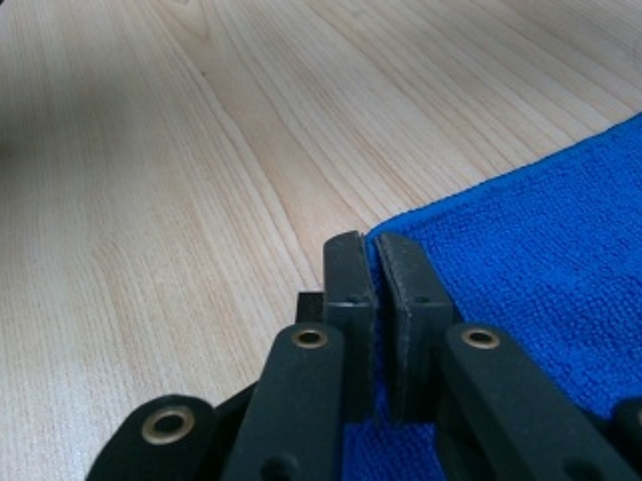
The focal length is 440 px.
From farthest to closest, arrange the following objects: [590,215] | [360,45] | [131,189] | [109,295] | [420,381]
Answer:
[360,45], [131,189], [109,295], [590,215], [420,381]

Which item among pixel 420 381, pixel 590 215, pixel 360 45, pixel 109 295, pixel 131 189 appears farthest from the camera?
pixel 360 45

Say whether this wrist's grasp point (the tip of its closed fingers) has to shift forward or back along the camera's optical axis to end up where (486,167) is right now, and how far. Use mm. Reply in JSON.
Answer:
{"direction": "forward", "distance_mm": 43}

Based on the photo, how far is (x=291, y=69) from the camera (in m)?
0.198

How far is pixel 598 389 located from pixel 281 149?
13.0 centimetres

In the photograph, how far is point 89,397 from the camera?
0.423ft

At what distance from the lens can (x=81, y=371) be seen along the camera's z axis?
0.438ft

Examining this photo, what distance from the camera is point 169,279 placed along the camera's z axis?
147 millimetres

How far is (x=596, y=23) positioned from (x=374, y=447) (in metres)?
0.205

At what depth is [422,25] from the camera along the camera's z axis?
0.204 metres

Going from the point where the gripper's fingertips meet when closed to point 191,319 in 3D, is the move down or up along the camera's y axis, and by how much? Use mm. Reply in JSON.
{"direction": "down", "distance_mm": 19}

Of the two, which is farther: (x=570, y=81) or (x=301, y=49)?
(x=301, y=49)

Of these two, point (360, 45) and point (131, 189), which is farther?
point (360, 45)

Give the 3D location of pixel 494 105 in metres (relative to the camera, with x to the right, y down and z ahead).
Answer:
(0.069, -0.054, 0.171)

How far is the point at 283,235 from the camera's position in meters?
0.151

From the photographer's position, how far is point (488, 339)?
0.223ft

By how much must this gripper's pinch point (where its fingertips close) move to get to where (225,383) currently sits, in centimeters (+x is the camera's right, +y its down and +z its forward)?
(-3.9, 3.5, 1.4)

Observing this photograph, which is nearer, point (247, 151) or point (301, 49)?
point (247, 151)

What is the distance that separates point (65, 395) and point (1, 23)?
0.236 m

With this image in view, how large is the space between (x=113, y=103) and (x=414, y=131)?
137 millimetres

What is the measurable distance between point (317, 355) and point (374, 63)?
163mm

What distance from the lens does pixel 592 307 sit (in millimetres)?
96

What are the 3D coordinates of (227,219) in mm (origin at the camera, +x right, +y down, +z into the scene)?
(-33, -8, 158)

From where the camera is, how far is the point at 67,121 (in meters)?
0.198

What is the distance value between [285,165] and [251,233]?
0.032m

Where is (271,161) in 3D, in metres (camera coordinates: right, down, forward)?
(-0.019, -0.031, 0.170)

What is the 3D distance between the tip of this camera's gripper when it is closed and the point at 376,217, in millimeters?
41
